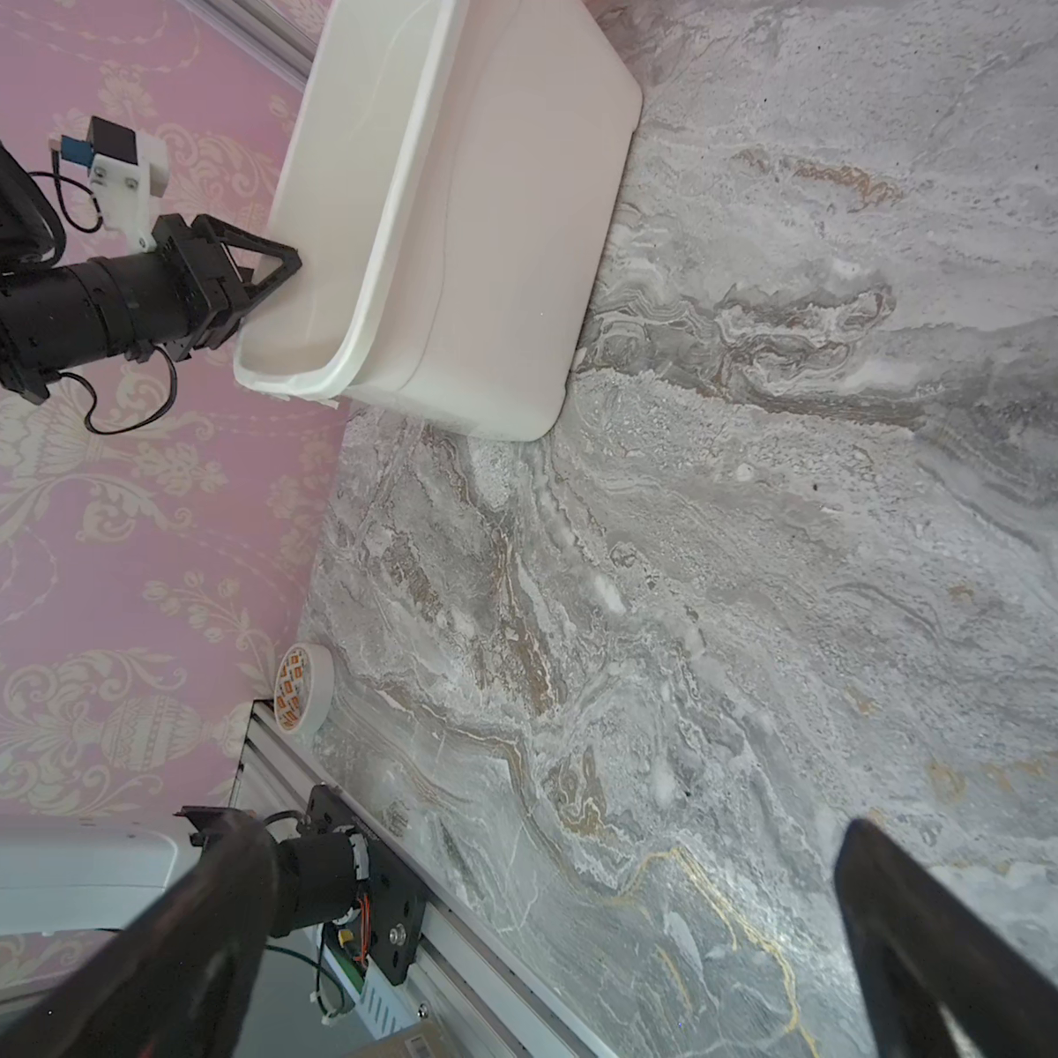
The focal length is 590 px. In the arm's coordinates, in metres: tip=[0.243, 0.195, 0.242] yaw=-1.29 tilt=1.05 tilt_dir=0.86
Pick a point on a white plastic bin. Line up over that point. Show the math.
White plastic bin: pixel (478, 228)
Spot straight below the gripper: (926, 792)
Offset right in the image ≈ -0.160 m
Offset up in the image ≈ 0.300 m
Image right, in the arm's axes = (cos(yaw), sin(yaw)) = (cos(-1.29), sin(-1.29)) = (0.277, -0.961)
Image up, in the arm's axes = (-sin(yaw), cos(yaw)) = (0.961, 0.277)
Move = offset right × image right + offset up × image up = -0.160 × (0.277, -0.961) + 0.300 × (0.961, 0.277) = (0.244, 0.237) m
Target = tip + move = (0.243, 0.195) + (0.244, 0.237) = (0.487, 0.432) m
Distance to move = √(0.244² + 0.237²) = 0.340 m
Lined up before moving (within 0.02 m)? 0.340 ≥ 0.02, so no
